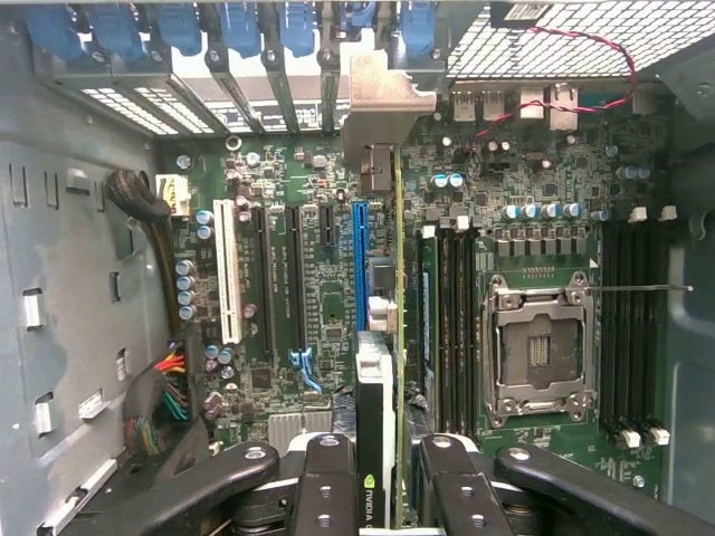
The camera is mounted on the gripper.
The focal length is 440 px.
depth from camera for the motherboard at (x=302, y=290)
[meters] 0.272 meters
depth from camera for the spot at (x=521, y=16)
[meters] 0.140 meters
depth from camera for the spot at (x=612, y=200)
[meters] 0.283 meters
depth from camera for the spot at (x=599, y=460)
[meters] 0.301 meters
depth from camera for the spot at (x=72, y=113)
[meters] 0.179 meters
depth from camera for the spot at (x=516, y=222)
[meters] 0.280 meters
